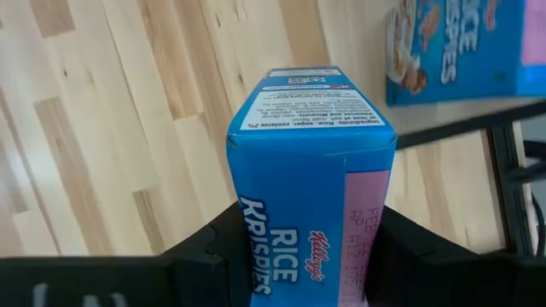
Query: From where this photo was taken, how far away is the spot at pixel (365,233)? A rough figure will do.
Result: 73 mm.
Query: Could you check if the spot at pixel (482,124) is closer to the camera than 530 mm?
Result: Yes.
Query: Depth estimate for the spot at pixel (209,117), please. A rough figure will do.
Result: 372 mm.
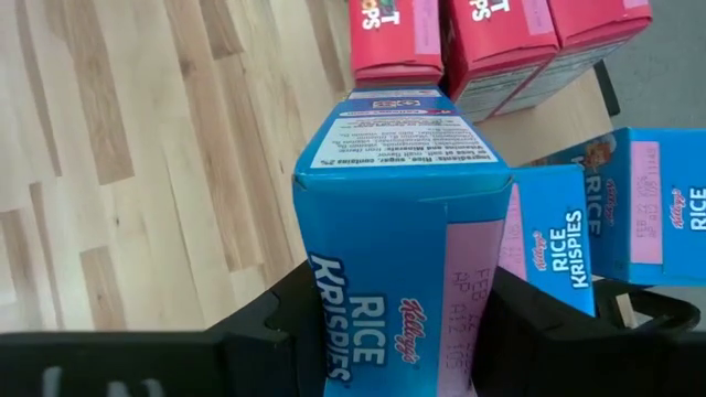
Query: From where this photo was taken, how far away is the spot at pixel (124,103)? A rough figure will do.
Result: 453 mm.
Query: Could you check if the spot at pixel (628,303) is closer to the camera than 800 mm?
Result: Yes.
Query: Depth estimate for the spot at pixel (230,173), please. A rough figure will do.
Result: 443 mm.
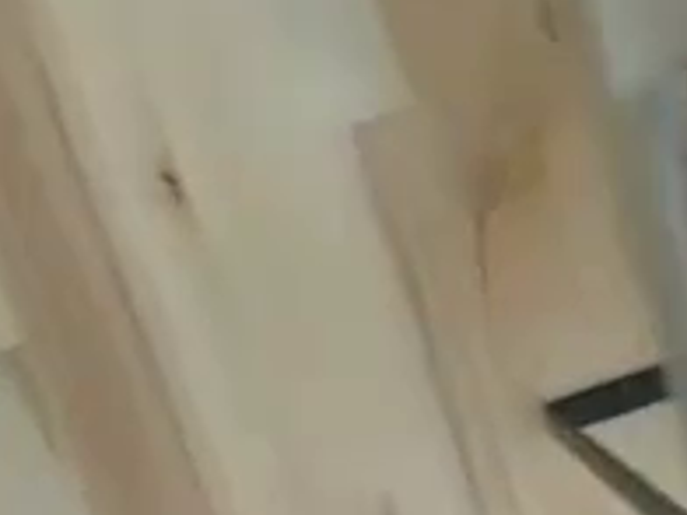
Query: From where this photo was taken, how far away is the spot at pixel (376,222)? A rough figure will do.
Result: 340 mm.
Query: Could you check if the spot at pixel (502,211) is closer to the camera than 200 mm?
Result: No.
Query: Depth estimate for the spot at pixel (15,82), please. A rough figure will do.
Result: 331 mm.
